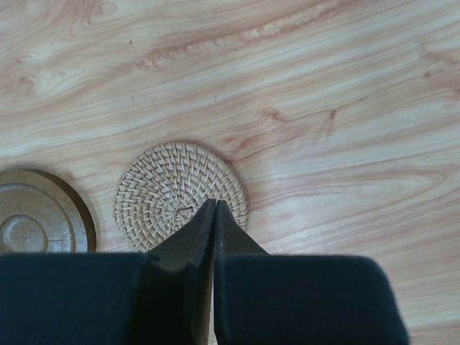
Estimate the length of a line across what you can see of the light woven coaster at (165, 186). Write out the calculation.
Physical size ≈ 9.4 cm
Opposite edges: (113, 207), (237, 179)
Size in the image = √((237 - 113)² + (207 - 179)²) = 127 px
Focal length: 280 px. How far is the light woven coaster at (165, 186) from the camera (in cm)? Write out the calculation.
Depth = focal length × physical size / size in the image = 280 × 9.4 / 127 = 20.7 cm
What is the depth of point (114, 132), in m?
0.207
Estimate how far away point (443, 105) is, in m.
0.187
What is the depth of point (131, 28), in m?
0.199
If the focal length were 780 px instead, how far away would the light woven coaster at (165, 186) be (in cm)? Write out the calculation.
Depth = focal length × physical size / size in the image = 780 × 9.4 / 127 = 57.7 cm
